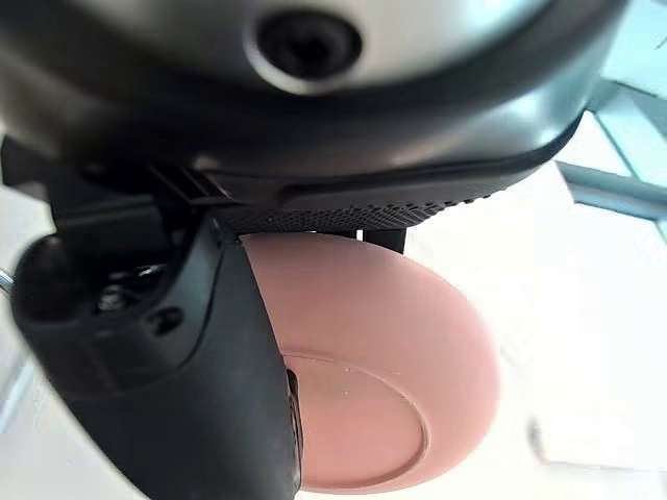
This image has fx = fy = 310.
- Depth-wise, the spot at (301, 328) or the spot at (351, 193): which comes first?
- The spot at (351, 193)
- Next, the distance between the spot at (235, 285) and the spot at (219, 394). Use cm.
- Roughly 2.2 centimeters
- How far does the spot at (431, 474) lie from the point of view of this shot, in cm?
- Roughly 15.4 centimeters
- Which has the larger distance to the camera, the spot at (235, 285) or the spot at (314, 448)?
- The spot at (314, 448)
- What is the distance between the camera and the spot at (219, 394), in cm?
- Roughly 6.3 centimeters
